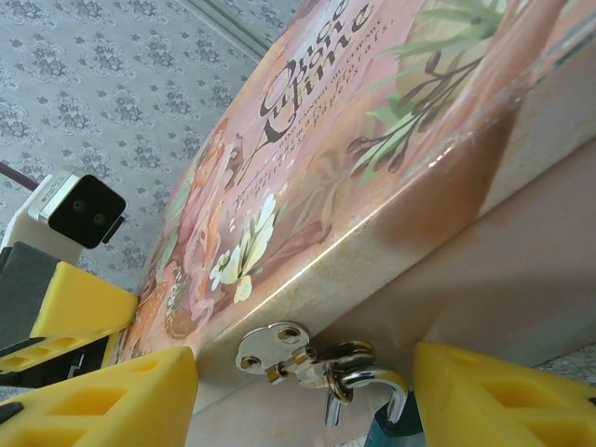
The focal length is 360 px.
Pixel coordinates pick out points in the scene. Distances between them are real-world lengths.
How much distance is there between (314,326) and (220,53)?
728 mm

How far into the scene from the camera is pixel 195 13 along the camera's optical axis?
0.670 meters

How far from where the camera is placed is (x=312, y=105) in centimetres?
10.9

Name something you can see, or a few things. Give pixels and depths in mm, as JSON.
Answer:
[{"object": "pink illustrated cardboard box", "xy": [372, 121], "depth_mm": 77}]

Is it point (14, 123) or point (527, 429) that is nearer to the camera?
point (527, 429)

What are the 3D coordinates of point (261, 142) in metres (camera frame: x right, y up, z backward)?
(-0.014, 0.030, -0.136)

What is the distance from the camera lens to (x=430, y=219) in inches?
2.49

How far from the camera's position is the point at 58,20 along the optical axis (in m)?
0.579

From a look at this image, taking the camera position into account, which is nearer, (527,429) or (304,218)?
(527,429)

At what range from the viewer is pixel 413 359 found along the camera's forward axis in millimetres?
95

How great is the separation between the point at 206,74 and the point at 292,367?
707mm

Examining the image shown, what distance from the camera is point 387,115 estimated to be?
73mm

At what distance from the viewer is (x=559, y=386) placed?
0.219ft

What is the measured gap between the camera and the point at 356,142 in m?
0.079

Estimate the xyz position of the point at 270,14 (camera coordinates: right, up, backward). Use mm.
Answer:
(-50, 364, -628)

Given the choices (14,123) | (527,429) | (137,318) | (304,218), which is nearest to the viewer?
(527,429)

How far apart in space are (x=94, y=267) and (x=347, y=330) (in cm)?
66.8

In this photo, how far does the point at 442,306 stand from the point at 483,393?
0.067 feet
